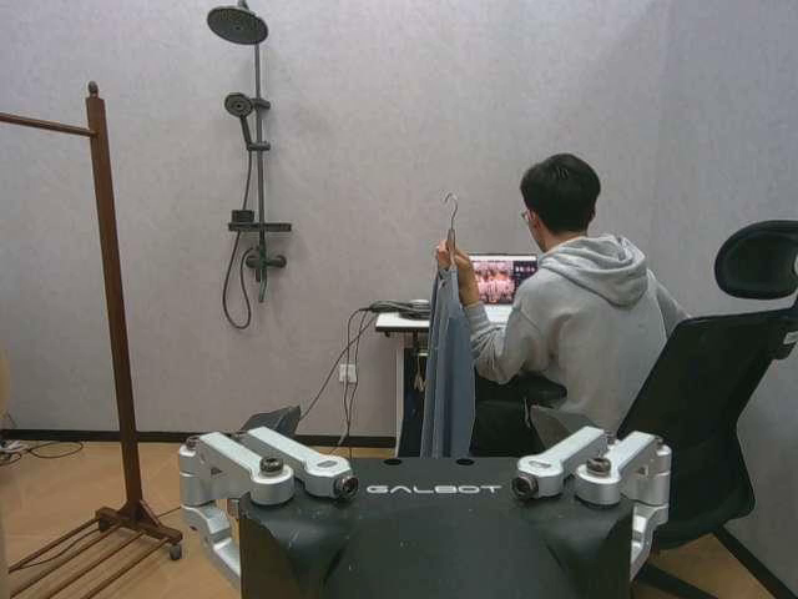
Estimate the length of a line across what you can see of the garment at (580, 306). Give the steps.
Physical span ≈ 39.7 cm
Endpoints: (539, 373), (623, 238)
Span in the image = √((623 − 539)² + (373 − 238)²) = 159 px
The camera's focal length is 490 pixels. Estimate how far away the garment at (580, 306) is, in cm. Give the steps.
Distance from the camera = focal length × physical span / span in the image = 490 × 39.7 / 159 = 122.3 cm
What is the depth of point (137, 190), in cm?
233.0
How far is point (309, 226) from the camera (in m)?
2.335
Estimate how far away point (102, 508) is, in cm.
179.4
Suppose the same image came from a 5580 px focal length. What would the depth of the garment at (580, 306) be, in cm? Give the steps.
Distance from the camera = focal length × physical span / span in the image = 5580 × 39.7 / 159 = 1393.2 cm
